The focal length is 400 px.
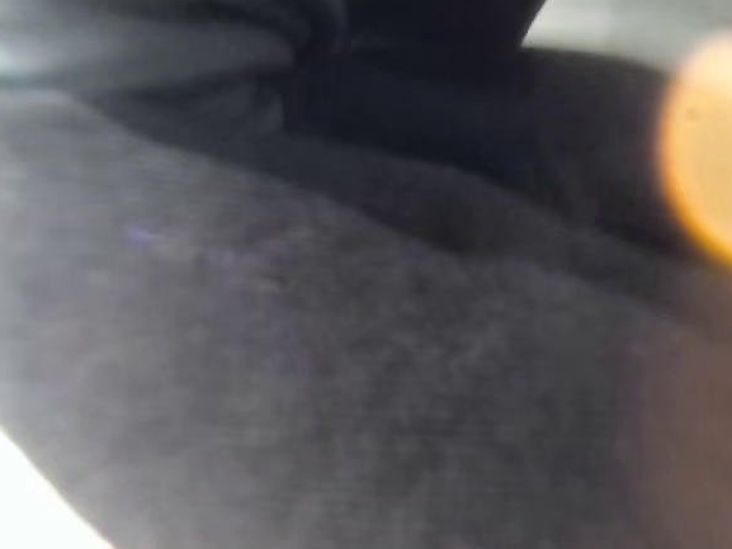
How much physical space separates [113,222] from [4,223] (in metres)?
0.016

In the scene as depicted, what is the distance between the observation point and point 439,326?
65mm

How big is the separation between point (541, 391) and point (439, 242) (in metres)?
0.029

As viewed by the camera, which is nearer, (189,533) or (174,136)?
(189,533)

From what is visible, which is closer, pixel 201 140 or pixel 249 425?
pixel 249 425

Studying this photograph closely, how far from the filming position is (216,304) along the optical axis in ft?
0.195

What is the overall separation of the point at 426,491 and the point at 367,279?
0.032m

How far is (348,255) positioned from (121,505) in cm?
4.7

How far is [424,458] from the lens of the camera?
5.2 centimetres

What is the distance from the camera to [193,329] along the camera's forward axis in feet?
0.188

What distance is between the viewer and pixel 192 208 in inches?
2.60

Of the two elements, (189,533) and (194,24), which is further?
(194,24)

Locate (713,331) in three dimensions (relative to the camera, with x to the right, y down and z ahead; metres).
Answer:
(0.058, 0.010, 0.072)

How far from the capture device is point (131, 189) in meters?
0.066

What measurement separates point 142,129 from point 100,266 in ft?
0.087

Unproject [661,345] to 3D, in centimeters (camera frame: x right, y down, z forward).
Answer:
(4.8, 1.2, 6.9)

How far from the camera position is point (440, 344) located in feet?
0.207

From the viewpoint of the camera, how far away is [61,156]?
0.215 ft

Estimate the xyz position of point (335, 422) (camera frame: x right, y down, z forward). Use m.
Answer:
(-0.004, 0.020, 0.053)

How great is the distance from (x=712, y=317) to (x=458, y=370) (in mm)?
48

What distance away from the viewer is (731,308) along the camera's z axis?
0.075 meters
